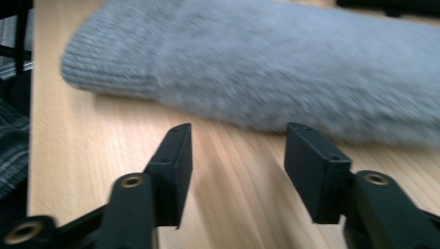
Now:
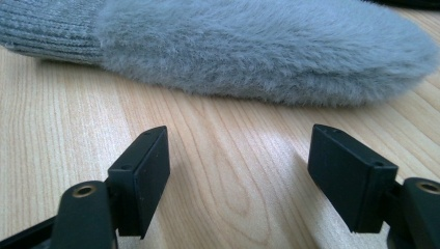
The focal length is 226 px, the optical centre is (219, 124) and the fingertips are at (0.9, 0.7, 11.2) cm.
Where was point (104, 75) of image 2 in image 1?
[157, 108]
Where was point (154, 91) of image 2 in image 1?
[207, 126]
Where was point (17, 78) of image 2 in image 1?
[77, 110]
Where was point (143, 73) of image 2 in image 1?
[199, 109]
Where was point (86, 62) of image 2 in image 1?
[142, 98]
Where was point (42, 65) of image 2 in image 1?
[98, 99]
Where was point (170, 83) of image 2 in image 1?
[225, 119]
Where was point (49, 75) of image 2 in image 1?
[105, 107]
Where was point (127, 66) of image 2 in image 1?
[183, 104]
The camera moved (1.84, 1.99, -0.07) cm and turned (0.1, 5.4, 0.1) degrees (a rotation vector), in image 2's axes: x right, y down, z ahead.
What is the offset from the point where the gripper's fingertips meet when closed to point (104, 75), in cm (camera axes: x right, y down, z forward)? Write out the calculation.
Same point in image 1: (157, 108)
Lens distortion: small
With the camera's turn undone = (157, 108) rotated by (-0.1, -5.4, -0.1) degrees = (133, 108)
Disparity in y = 108 - 75 = 33 px
Pixels from centre = 108 - 124 = -16 px
Depth = (focal length * move down - pixels from centre * move ahead) / disparity = (226 * 1.99 - (-16) * (-0.07)) / 33 = (449.74 - 1.12) / 33 = 448.62 / 33 = 13.6 cm
Right of the camera = (x - centre x) * depth / focal length = (104 - 219) * 13.6 / 226 = -6.9 cm
Down from the camera = (y - centre y) * depth / focal length = (75 - 124) * 13.6 / 226 = -2.9 cm
From the fingertips = (right, down, depth) - fingertips = (-6.9, -2.9, 13.6) - (0.9, 0.7, 11.2) = (-7.8, -3.6, 2.4) cm
Between the fingers? no
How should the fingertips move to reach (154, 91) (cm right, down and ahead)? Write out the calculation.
Same point in image 1: (207, 126)
Lens distortion: small
With the camera's turn undone = (207, 126) rotated by (-0.1, -5.4, -0.1) degrees = (185, 126)
Disparity in y = 126 - 91 = 35 px
Pixels from centre = 126 - 124 = 2 px
Depth = (focal length * move down - pixels from centre * move ahead) / disparity = (226 * 1.99 - 2 * (-0.07)) / 35 = (449.74 - (-0.14)) / 35 = 449.88 / 35 = 12.9 cm
Right of the camera = (x - centre x) * depth / focal length = (154 - 219) * 12.9 / 226 = -3.7 cm
Down from the camera = (y - centre y) * depth / focal length = (91 - 124) * 12.9 / 226 = -1.9 cm
From the fingertips = (right, down, depth) - fingertips = (-3.7, -1.9, 12.9) - (0.9, 0.7, 11.2) = (-4.6, -2.6, 1.7) cm
Between the fingers? no
